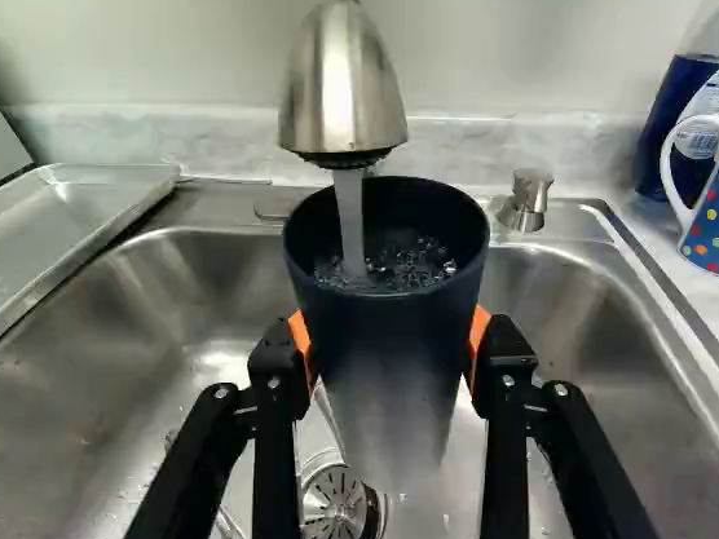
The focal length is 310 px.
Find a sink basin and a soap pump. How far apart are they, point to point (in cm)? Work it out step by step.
Sink basin: pixel (132, 313), depth ~ 34.5 cm
Soap pump: pixel (525, 199), depth ~ 33.2 cm
Difference in the image plane ~ 45.4 cm
Depth difference = 34.5 - 33.2 = 1.3 cm
Total distance = sqrt(difference in the image plane**2 + depth difference**2) = sqrt(45.4**2 + 1.3**2) = 45.4 cm
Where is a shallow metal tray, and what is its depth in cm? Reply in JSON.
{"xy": [74, 228], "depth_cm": 36.2}
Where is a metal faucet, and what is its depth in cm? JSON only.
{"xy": [342, 87], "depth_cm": 11.0}
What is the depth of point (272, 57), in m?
0.376
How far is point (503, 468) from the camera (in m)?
0.092
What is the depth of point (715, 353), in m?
0.226
